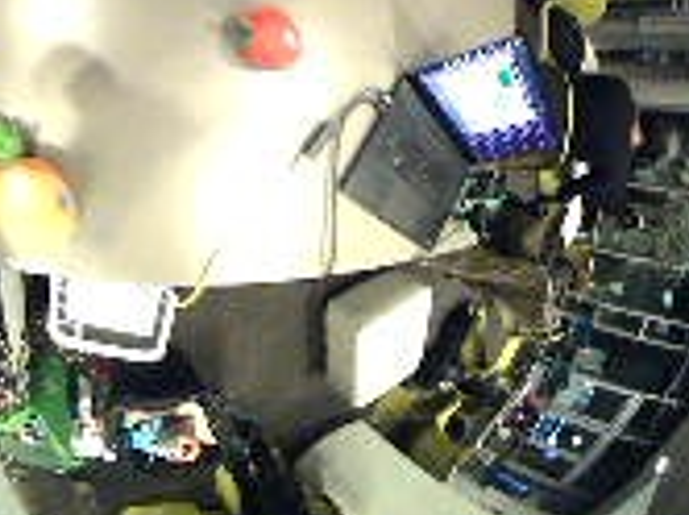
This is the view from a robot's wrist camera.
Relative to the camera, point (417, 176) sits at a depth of 64 cm.
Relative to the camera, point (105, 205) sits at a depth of 32 cm.
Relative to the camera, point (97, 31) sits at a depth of 21 cm.
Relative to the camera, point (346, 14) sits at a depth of 39 cm.
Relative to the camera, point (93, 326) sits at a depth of 91 cm.
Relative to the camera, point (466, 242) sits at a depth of 94 cm.
